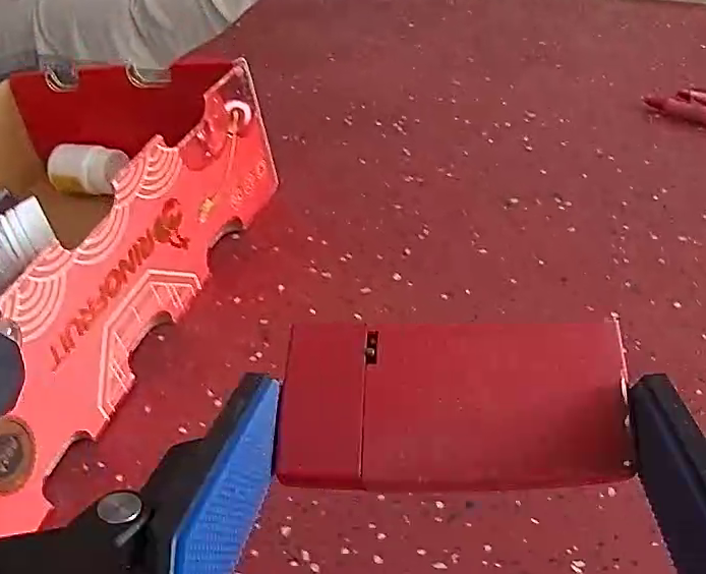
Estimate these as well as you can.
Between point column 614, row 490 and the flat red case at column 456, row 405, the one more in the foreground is the flat red case at column 456, row 405.
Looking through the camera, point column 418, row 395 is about 4.5 inches away.
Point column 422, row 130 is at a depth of 16.6 inches.
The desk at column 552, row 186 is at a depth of 13.7 inches.
